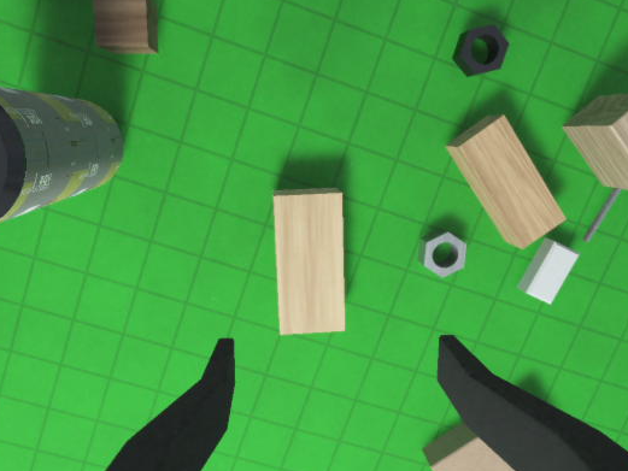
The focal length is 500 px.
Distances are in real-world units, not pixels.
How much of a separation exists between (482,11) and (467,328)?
0.661ft

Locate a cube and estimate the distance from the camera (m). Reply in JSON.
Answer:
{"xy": [125, 22], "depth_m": 0.255}

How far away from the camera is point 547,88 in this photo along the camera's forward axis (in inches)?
12.32

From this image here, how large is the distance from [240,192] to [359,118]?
86mm

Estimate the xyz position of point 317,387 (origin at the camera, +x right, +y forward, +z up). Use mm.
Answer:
(2, 340, -103)

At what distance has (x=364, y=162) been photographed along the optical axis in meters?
0.311

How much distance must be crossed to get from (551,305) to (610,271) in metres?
0.045

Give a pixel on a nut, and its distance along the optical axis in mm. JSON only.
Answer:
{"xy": [452, 258], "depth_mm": 323}

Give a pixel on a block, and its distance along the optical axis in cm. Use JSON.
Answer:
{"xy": [309, 260], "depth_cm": 29.4}

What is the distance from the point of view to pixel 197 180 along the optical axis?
302 millimetres

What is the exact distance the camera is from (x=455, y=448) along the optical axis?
340 millimetres

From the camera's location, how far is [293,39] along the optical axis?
11.45 inches

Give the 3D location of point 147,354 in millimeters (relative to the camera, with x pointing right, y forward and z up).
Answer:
(-109, 323, -78)

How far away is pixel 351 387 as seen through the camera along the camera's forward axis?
34.3cm

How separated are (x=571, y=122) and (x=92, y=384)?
0.349 metres

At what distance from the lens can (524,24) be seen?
303mm

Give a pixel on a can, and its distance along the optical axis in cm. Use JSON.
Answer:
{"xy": [0, 152], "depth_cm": 16.2}

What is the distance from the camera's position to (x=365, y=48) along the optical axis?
0.296 m
